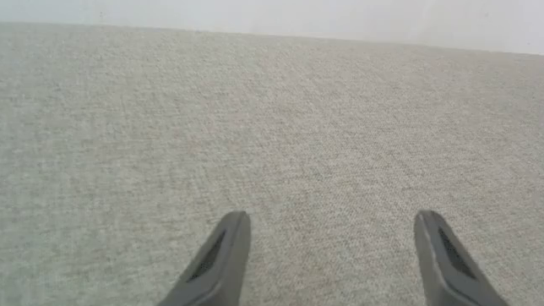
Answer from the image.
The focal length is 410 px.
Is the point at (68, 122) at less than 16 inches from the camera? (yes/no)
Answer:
Yes
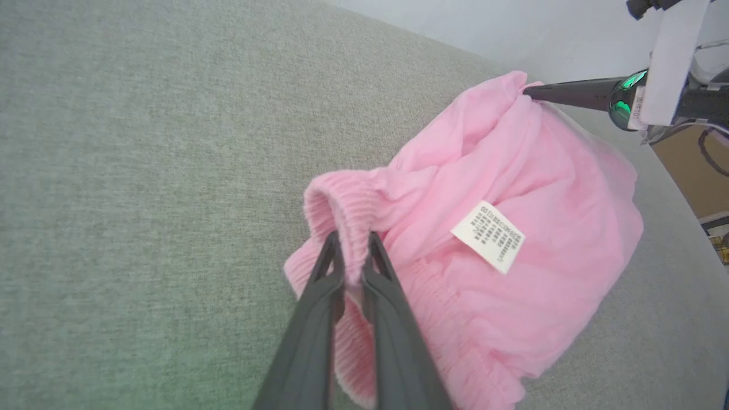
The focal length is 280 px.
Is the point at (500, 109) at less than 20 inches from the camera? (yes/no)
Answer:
Yes
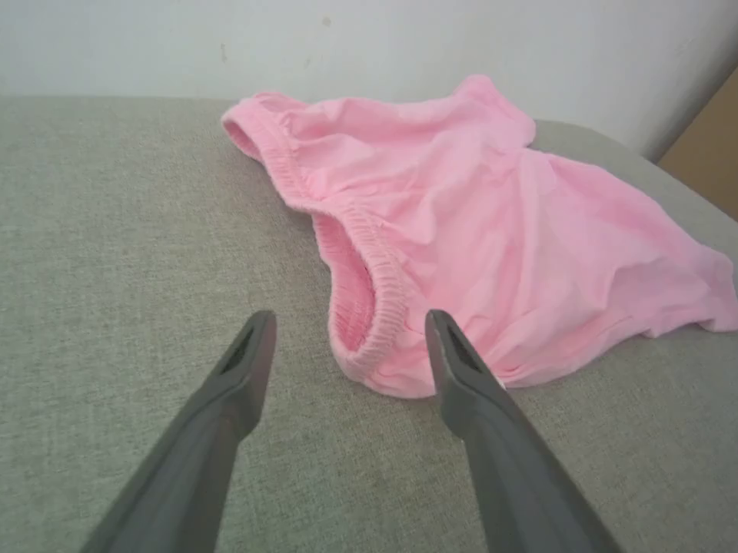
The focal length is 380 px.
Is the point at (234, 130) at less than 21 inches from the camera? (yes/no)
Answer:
Yes
